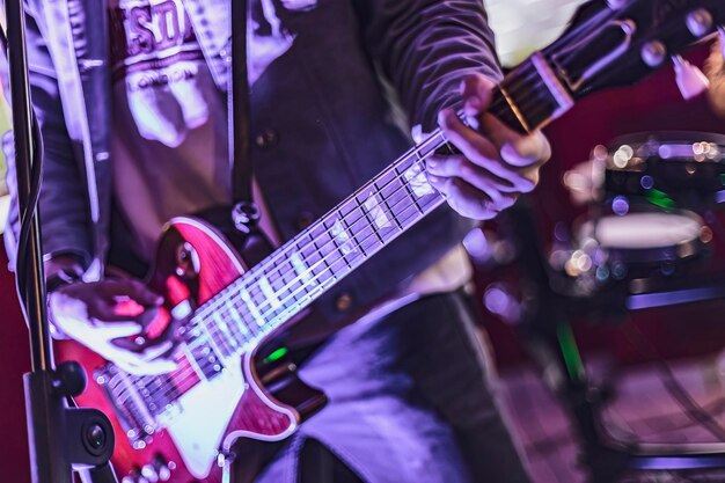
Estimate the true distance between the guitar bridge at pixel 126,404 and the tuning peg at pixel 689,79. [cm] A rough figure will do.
61 centimeters
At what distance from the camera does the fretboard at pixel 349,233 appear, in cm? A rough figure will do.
119 centimeters
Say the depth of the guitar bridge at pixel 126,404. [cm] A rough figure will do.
125 centimeters
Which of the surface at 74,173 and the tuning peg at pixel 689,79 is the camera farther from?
the surface at 74,173
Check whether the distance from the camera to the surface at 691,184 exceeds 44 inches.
yes
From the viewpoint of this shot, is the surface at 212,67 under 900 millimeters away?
no
